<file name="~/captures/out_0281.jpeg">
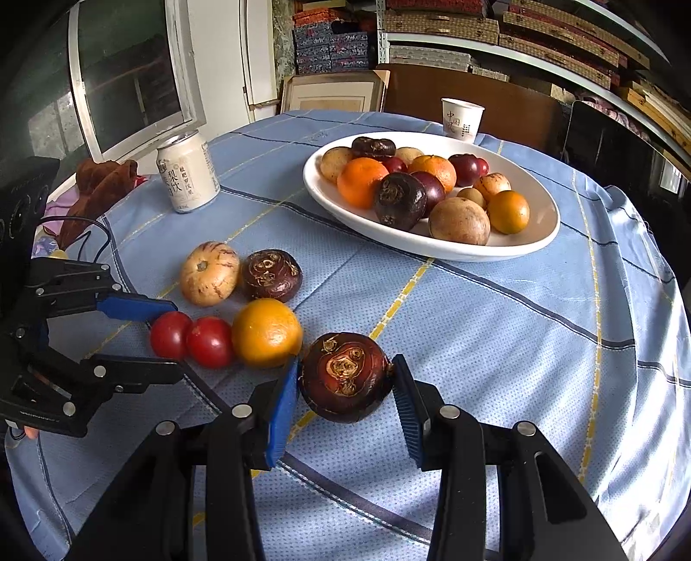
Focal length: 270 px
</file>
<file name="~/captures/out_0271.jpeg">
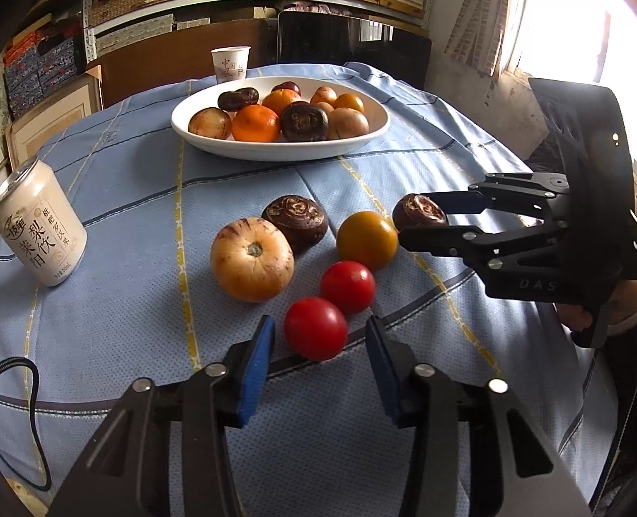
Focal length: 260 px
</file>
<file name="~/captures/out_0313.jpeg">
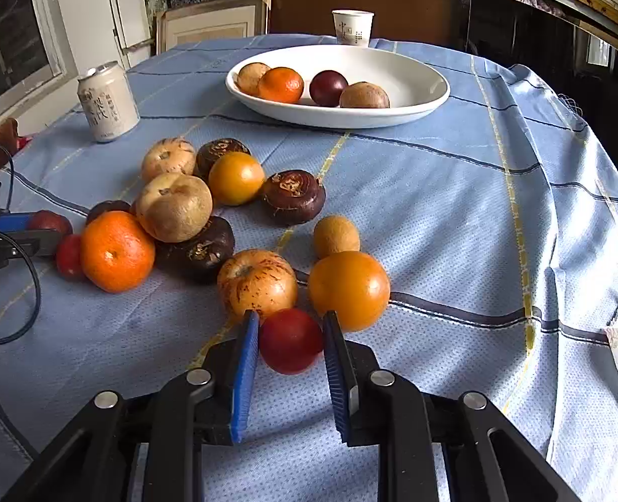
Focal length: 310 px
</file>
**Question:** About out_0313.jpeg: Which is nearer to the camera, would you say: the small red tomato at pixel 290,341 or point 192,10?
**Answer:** The small red tomato at pixel 290,341

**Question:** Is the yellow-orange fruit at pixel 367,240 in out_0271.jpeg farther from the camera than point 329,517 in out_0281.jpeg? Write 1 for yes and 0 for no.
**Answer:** 1

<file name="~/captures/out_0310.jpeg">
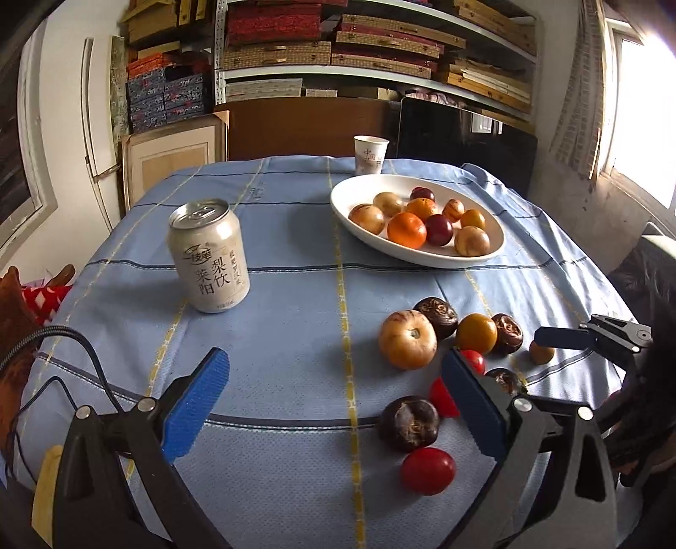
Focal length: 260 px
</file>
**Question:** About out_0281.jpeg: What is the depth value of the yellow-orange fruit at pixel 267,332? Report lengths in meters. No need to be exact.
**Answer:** 0.13 metres

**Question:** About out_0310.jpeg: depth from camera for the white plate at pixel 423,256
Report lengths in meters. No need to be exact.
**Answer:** 0.25 metres

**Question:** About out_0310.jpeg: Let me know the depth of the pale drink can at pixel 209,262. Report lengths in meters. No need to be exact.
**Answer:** 0.18 metres

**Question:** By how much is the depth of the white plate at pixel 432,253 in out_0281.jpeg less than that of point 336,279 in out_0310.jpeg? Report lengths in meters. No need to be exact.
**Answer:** 0.10 metres

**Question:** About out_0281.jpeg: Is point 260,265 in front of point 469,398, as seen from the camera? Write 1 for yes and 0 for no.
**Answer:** 0

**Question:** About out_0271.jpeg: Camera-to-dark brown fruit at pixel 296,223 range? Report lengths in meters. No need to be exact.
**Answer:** 0.15 metres

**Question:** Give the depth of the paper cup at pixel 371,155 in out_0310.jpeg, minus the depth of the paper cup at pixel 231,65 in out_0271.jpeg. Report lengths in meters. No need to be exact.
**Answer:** 0.14 metres

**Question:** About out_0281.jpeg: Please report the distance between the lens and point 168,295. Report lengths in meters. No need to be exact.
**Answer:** 0.18 metres

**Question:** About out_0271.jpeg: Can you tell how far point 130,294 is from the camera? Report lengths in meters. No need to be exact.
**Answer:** 0.13 metres

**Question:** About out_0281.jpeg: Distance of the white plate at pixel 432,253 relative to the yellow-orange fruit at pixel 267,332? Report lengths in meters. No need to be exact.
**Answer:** 0.11 metres

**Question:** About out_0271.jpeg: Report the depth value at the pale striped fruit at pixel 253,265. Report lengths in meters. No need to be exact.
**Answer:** 0.12 metres

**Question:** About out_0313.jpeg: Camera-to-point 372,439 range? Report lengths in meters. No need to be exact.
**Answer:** 0.07 metres

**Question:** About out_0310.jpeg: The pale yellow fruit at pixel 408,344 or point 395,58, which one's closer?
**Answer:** The pale yellow fruit at pixel 408,344

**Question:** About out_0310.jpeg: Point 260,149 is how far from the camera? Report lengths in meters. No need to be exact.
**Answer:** 1.17 metres

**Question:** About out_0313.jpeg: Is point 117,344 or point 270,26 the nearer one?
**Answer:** Point 117,344

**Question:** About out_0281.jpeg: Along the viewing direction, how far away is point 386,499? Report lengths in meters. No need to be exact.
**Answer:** 0.09 metres

